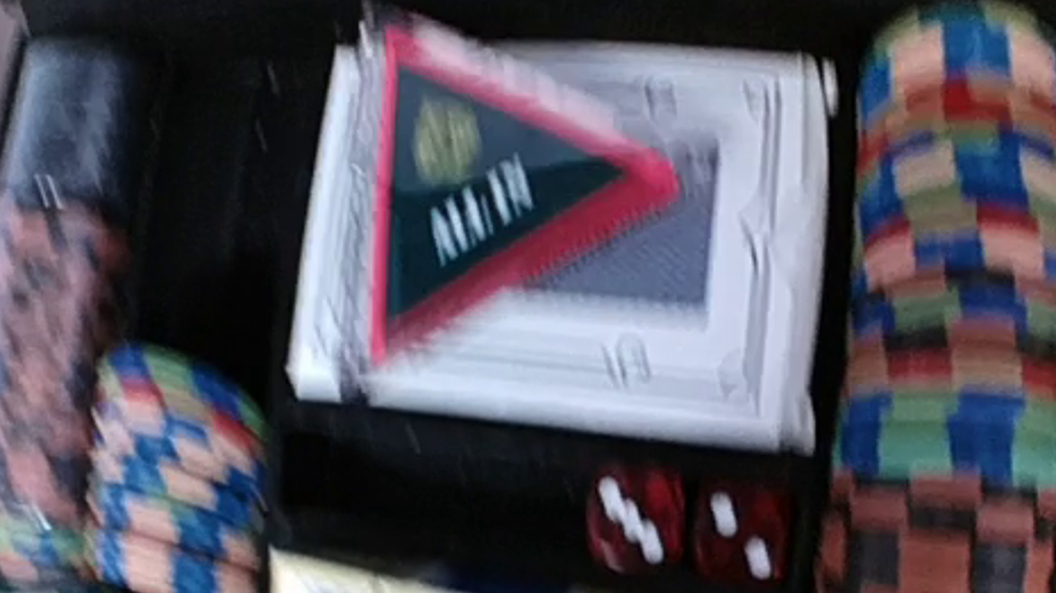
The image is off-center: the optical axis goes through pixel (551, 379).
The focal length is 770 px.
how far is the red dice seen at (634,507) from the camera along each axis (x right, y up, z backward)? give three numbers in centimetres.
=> (1.4, -2.2, -13.2)
